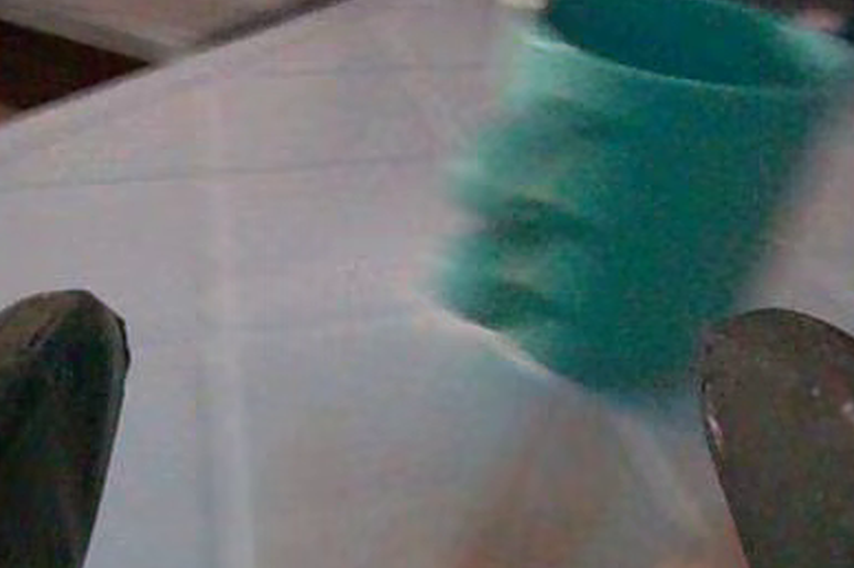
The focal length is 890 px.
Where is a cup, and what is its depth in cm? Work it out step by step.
Position in the image: (623, 188)
Endpoints: (505, 95), (764, 244)
Span in pixels = sqrt((764 - 505)**2 + (244 - 95)**2) = 299 px
Actual span ~ 6.9 cm
Distance = focal length * actual span / span in pixels = 890 * 6.9 / 299 = 20.5 cm
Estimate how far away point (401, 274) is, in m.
0.280
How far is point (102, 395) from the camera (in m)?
0.092
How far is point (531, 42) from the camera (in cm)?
20.2
